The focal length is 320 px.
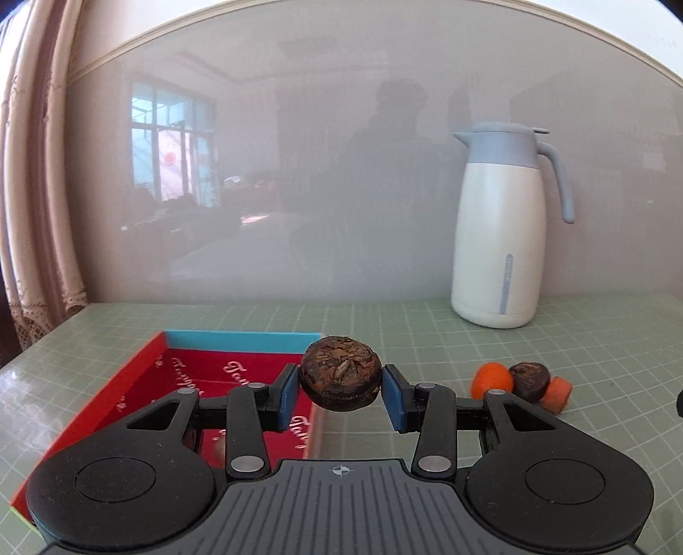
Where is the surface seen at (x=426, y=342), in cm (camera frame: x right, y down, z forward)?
(10.2, 5.6, 36.8)

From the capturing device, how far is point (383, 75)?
0.399 metres

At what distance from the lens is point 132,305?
0.509 meters

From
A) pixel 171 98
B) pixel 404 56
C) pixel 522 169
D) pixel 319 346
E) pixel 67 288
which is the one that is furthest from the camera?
pixel 67 288

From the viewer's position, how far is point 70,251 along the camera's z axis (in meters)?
0.482

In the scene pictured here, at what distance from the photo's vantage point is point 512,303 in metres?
0.362

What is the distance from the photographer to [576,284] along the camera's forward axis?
46.7cm

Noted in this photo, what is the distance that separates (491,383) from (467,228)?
0.700 ft

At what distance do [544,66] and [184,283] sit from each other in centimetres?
75.2

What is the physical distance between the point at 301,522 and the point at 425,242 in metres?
0.473

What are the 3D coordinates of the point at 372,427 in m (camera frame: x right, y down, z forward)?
(0.026, 0.109, 0.244)

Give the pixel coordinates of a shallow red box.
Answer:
[141, 384]

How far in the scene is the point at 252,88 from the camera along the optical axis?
0.419 m

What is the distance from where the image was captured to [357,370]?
12.9 cm

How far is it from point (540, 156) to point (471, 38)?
22.5 centimetres

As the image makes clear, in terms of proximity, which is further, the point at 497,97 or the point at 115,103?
the point at 115,103

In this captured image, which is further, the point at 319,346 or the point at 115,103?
the point at 115,103

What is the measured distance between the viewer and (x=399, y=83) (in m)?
0.400
